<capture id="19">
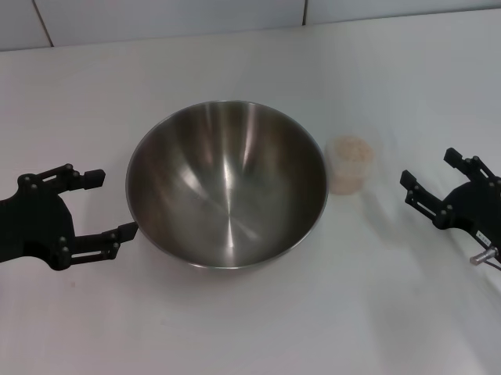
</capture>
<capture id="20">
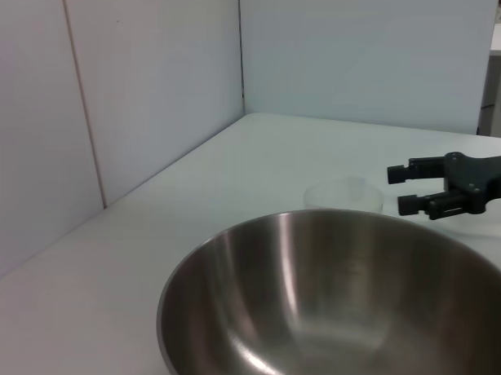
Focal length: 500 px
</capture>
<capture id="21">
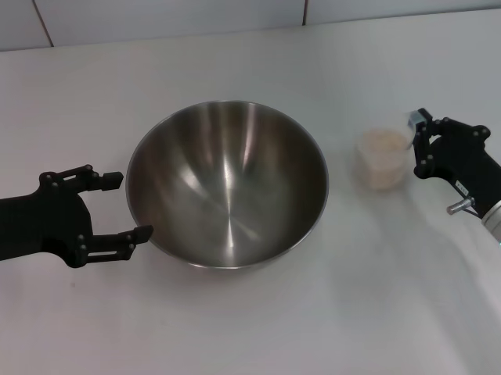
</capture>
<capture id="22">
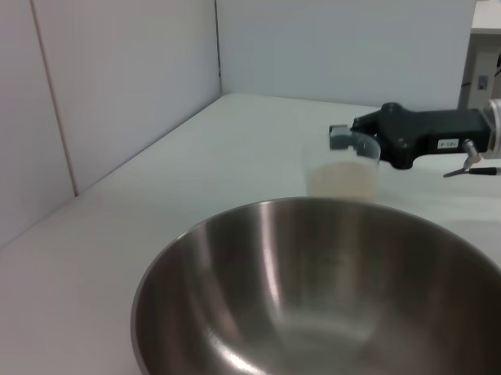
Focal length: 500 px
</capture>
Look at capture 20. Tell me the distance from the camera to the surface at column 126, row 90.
23.8in.
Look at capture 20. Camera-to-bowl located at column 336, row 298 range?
16.1in.
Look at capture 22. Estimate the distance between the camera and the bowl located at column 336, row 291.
15.5in.
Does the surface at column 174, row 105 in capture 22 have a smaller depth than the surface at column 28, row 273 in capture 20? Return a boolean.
False
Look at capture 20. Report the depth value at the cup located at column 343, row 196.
23.9in.
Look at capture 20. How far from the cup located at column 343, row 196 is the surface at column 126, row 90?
11.6in.
